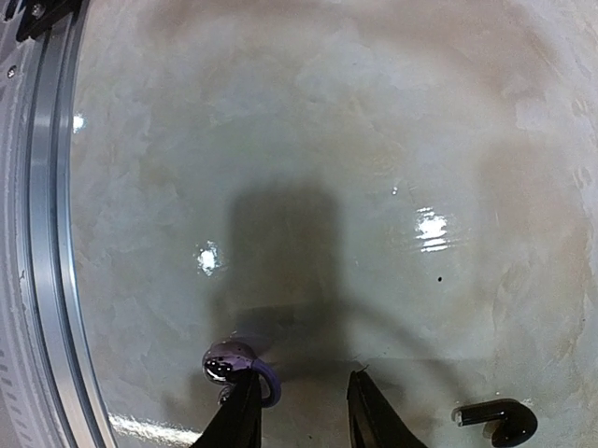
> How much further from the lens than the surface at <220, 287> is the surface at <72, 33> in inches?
Close to 1 in.
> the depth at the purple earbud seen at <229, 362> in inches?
4 in or so.
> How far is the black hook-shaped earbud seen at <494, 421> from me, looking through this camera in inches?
Approximately 3 in.
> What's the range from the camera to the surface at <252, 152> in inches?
The surface at <252, 152> sits about 4 in away.
